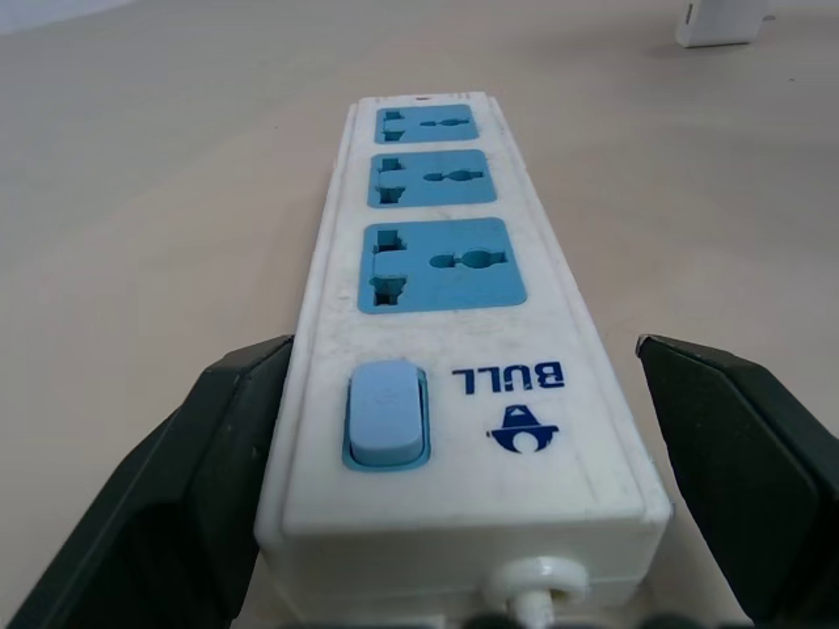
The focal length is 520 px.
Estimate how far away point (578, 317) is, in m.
0.094
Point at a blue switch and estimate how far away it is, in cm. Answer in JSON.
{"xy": [386, 431], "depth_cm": 7.2}
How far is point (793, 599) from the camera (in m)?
0.063
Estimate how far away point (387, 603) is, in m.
0.079
